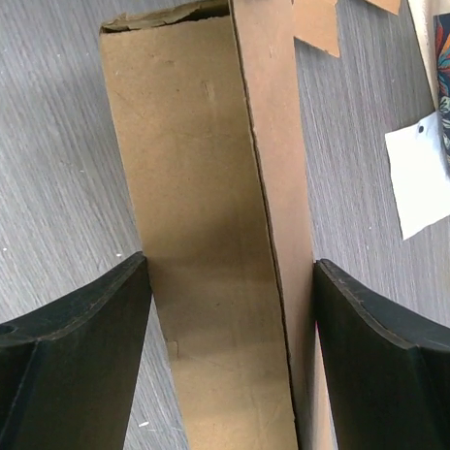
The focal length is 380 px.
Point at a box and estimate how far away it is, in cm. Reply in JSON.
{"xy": [202, 83], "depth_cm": 10.6}
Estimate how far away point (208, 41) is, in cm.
10.2
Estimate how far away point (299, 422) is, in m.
0.130
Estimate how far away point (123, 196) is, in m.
0.291
